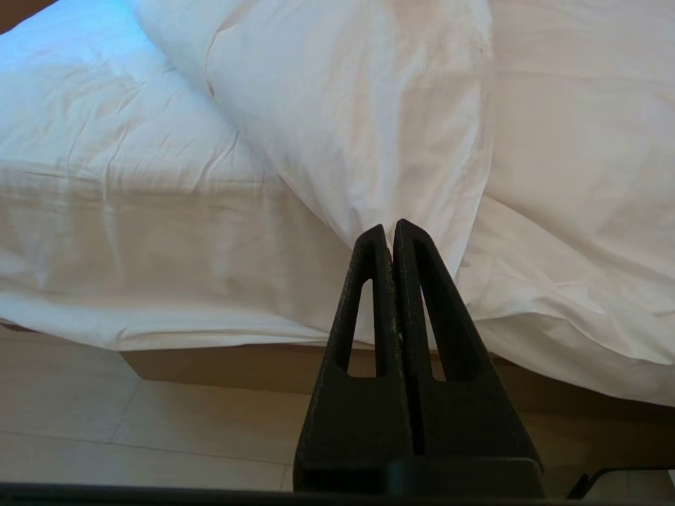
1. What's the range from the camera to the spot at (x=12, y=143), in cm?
50.9 centimeters
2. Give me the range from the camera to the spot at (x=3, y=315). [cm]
64.6 centimeters
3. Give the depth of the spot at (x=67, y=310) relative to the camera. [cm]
62.6 centimeters
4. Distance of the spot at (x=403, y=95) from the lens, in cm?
31.5 centimeters
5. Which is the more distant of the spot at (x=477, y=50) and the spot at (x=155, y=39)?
the spot at (x=155, y=39)
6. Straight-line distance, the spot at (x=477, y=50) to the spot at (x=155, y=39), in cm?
38.3 centimeters
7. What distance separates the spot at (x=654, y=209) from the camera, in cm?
33.1 centimeters
